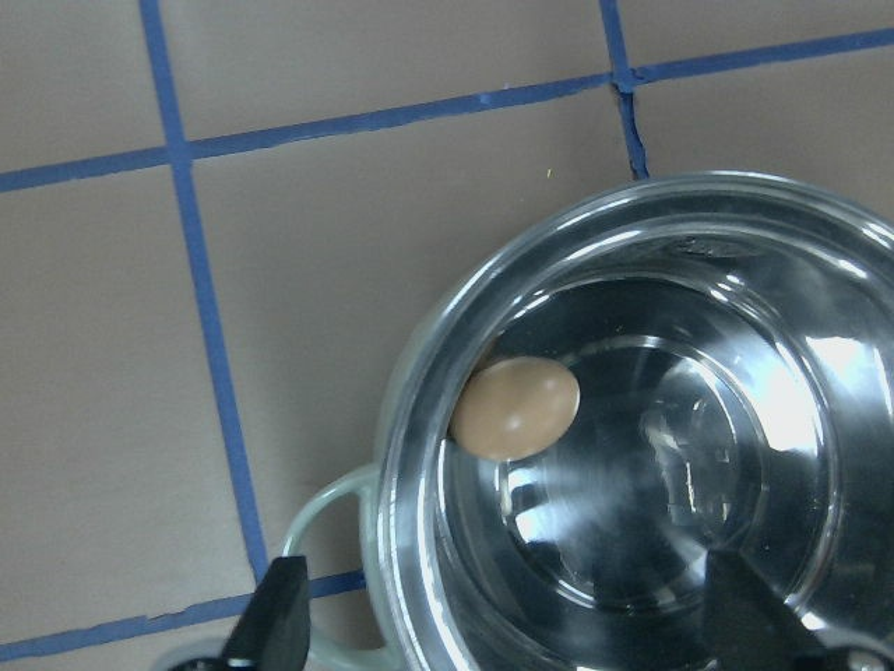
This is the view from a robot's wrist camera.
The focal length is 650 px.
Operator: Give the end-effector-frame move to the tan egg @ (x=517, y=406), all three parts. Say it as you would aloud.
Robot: one centimetre to the right, then two centimetres up, then eleven centimetres forward
